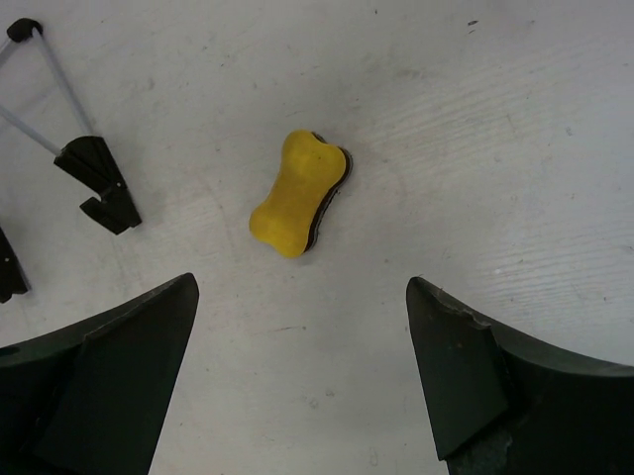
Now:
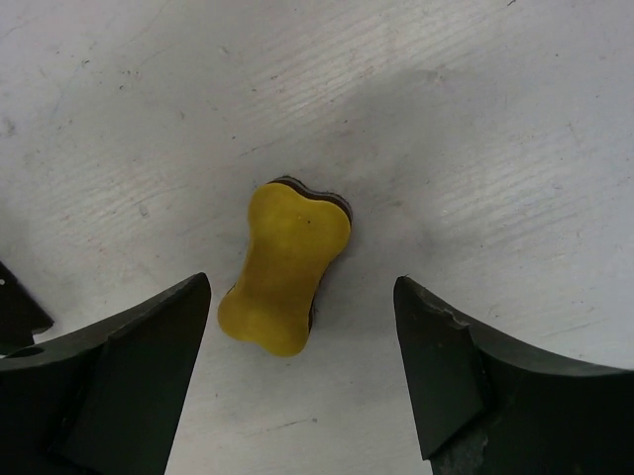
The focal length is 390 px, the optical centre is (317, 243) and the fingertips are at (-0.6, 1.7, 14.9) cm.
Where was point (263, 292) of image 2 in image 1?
[281, 206]
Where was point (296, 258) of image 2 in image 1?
[307, 183]
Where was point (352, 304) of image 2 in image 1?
[346, 233]
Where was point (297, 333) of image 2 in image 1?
[300, 239]
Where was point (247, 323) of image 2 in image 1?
[267, 228]
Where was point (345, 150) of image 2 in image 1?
[354, 119]
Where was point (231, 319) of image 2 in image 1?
[257, 225]
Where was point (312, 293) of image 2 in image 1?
[315, 210]
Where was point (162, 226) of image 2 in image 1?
[227, 159]
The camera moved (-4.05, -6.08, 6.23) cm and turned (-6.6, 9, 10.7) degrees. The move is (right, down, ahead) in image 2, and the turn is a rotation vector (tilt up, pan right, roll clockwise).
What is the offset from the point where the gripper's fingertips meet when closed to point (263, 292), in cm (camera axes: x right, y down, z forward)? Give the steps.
In image 1: (281, 206)
Lens distortion: small
Corrected for the turn = (281, 206) rotated by (6.6, -9, -10.7) degrees = (206, 172)
Shift in y = 172 - 292 = -120 px
Pixels from centre = 172 - 243 = -71 px
Depth = (focal length × move down - pixels from centre × move ahead) / shift = (390 × (-6.08) - (-71) × 6.23) / (-120) = (-2371.2 - (-442.33)) / (-120) = -1928.87 / (-120) = 16.1 cm
Right of the camera = (x - centre x) × depth / focal length = (263 - 317) × 16.1 / 390 = -2.2 cm
Down from the camera = (y - centre y) × depth / focal length = (292 - 243) × 16.1 / 390 = 2.0 cm
From the fingertips = (right, down, depth) - fingertips = (-2.2, 2.0, 16.1) - (-0.6, 1.7, 14.9) = (-1.6, 0.3, 1.2) cm
Between the fingers? maybe
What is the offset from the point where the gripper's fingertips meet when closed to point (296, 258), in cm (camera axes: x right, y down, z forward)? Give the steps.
In image 1: (307, 183)
Lens distortion: small
Corrected for the turn = (307, 183) rotated by (6.6, -9, -10.7) degrees = (228, 143)
Shift in y = 143 - 258 = -115 px
Pixels from centre = 143 - 243 = -100 px
Depth = (focal length × move down - pixels from centre × move ahead) / shift = (390 × (-6.08) - (-100) × 6.23) / (-115) = (-2371.2 - (-623)) / (-115) = -1748.2 / (-115) = 15.2 cm
Right of the camera = (x - centre x) × depth / focal length = (296 - 317) × 15.2 / 390 = -0.8 cm
Down from the camera = (y - centre y) × depth / focal length = (258 - 243) × 15.2 / 390 = 0.6 cm
From the fingertips = (right, down, depth) - fingertips = (-0.8, 0.6, 15.2) - (-0.6, 1.7, 14.9) = (-0.2, -1.1, 0.3) cm
Between the fingers? maybe
